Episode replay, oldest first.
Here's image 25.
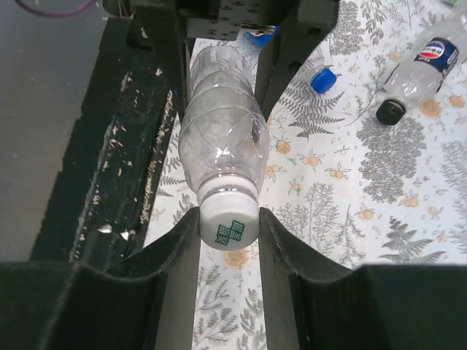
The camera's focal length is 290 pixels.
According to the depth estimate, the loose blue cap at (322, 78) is 0.36 metres from the camera.
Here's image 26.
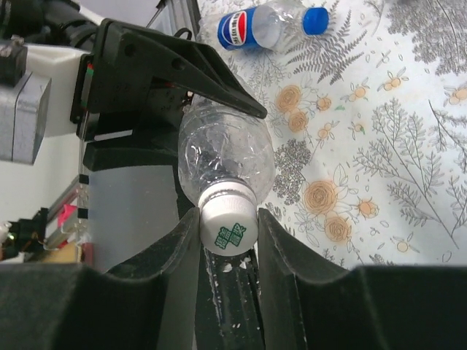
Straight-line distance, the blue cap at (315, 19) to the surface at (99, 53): 0.27 metres.
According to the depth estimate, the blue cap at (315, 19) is 0.34 metres from the camera.
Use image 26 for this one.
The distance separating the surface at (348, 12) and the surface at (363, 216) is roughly 0.26 metres.
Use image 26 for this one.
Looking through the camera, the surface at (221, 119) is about 0.20 metres away.
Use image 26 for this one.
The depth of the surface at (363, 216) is 0.29 metres.
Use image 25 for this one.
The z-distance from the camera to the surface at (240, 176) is 0.14 metres.
